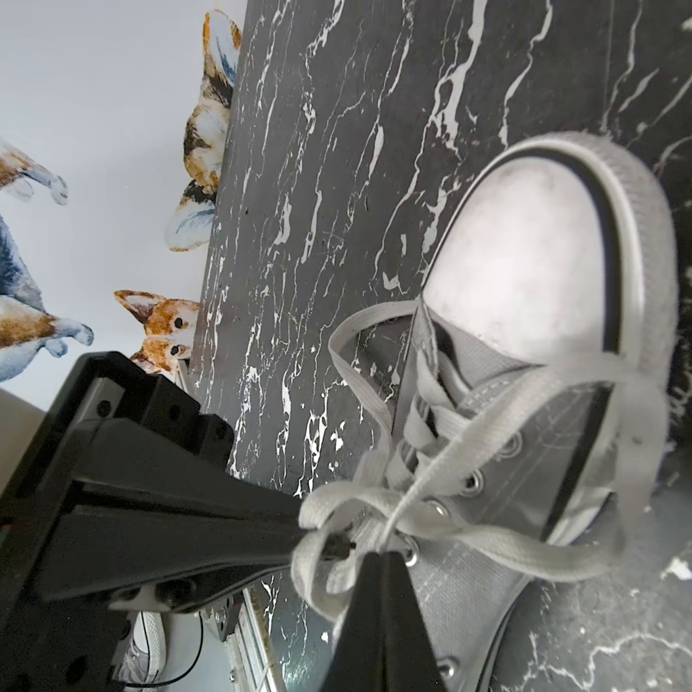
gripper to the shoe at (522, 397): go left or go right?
right
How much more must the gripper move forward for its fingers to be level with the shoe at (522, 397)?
15 mm
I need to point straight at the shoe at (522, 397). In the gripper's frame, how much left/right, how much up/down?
27 mm to the right, 38 mm up
